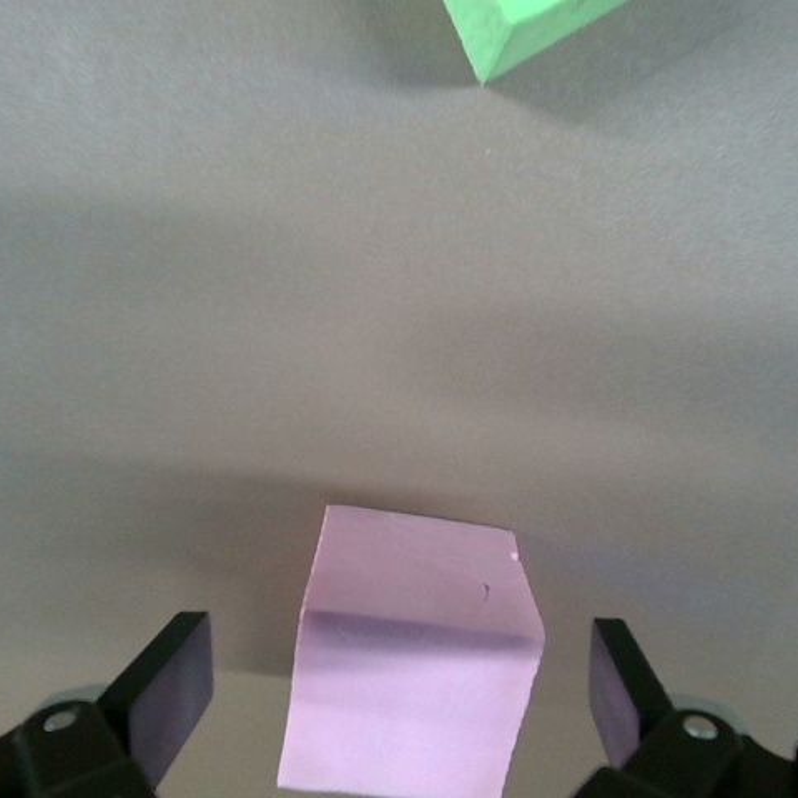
| lateral correction for the green block at (501, 32) | Right |
| required gripper move to reach the pink block at (421, 635) | Right 0.5 centimeters; up 0.6 centimeters; back 0.5 centimeters |
| Tool tip up/down in camera frame to the green block at (501, 32) | Up |
